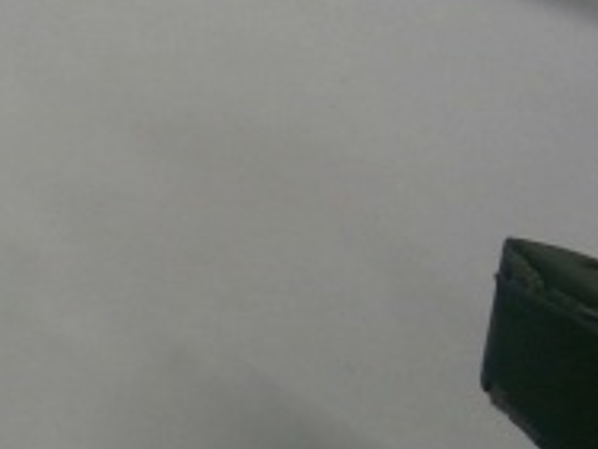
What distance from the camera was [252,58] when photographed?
0.640ft

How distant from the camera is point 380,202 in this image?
174 millimetres

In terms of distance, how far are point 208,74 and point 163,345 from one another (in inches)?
3.18

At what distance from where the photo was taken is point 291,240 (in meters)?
0.164

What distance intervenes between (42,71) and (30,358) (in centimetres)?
8.5

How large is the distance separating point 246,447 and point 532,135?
0.364 feet

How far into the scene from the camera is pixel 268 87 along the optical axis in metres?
0.190

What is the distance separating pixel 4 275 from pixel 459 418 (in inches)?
3.95

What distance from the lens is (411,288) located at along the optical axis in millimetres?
162

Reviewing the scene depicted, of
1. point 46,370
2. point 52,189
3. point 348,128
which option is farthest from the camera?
point 348,128

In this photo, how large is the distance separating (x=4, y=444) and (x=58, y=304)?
3.2 centimetres

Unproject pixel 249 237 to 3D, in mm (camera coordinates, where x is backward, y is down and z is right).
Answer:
(-163, 3, -12)

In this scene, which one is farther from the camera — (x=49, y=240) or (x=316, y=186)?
(x=316, y=186)

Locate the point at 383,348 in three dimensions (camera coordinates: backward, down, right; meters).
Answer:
(-0.152, 0.026, 0.017)

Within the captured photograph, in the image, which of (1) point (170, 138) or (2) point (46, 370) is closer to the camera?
(2) point (46, 370)

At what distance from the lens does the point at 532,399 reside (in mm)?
94

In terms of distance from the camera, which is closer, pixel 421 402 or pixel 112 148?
pixel 421 402

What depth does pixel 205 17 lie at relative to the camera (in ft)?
0.662

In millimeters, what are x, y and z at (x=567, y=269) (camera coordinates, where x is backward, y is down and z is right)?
(-91, 5, 31)

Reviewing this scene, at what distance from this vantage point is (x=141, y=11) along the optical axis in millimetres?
200

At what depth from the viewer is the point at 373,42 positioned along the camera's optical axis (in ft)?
0.672

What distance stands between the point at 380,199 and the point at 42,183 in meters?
0.082

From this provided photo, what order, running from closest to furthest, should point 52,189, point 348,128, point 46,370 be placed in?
point 46,370, point 52,189, point 348,128
